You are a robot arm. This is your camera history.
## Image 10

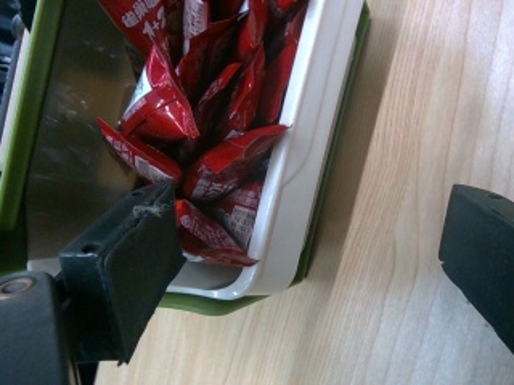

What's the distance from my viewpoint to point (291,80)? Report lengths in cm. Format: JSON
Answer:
{"answer_cm": 10.9}
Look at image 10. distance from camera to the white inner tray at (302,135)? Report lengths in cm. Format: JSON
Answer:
{"answer_cm": 11.2}
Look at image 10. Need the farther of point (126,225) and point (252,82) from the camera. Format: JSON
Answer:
{"answer": "point (252,82)"}
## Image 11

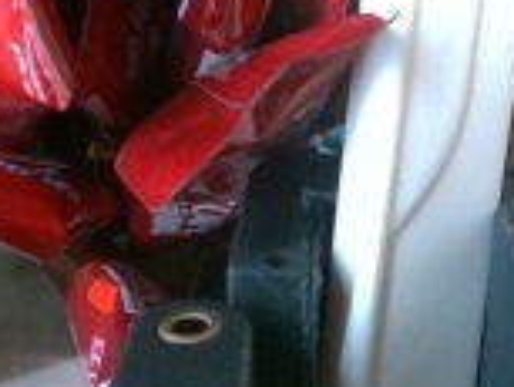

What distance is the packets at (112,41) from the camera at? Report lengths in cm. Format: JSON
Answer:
{"answer_cm": 9.1}
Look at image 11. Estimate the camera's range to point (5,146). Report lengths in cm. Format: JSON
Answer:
{"answer_cm": 9.5}
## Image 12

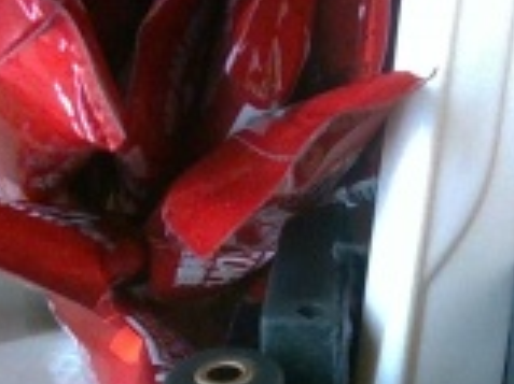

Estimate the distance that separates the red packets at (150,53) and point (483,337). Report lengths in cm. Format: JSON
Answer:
{"answer_cm": 5.4}
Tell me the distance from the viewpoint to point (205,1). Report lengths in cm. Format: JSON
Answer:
{"answer_cm": 9.6}
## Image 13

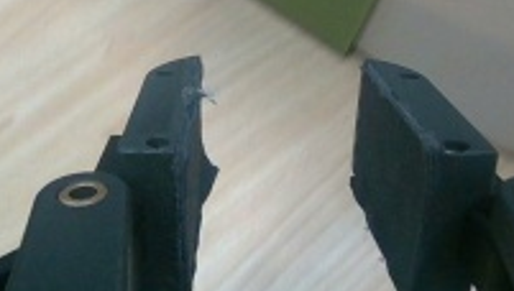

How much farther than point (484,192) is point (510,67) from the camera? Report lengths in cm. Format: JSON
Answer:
{"answer_cm": 11.8}
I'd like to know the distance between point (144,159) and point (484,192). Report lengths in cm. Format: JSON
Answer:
{"answer_cm": 4.6}
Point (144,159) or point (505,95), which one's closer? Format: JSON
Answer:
{"answer": "point (144,159)"}
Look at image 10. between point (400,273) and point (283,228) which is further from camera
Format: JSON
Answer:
{"answer": "point (400,273)"}
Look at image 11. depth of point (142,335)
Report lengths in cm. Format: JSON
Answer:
{"answer_cm": 7.2}
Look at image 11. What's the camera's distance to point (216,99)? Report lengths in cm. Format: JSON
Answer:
{"answer_cm": 8.2}
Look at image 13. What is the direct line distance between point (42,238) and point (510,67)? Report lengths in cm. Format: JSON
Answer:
{"answer_cm": 17.6}
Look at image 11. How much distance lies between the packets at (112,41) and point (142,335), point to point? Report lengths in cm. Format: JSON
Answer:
{"answer_cm": 3.8}
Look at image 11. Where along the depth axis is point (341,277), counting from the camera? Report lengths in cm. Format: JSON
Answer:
{"answer_cm": 8.2}
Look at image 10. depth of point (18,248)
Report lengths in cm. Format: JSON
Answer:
{"answer_cm": 10.9}
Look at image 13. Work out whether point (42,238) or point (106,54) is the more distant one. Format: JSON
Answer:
{"answer": "point (106,54)"}
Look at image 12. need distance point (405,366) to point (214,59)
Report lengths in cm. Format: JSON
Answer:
{"answer_cm": 4.7}
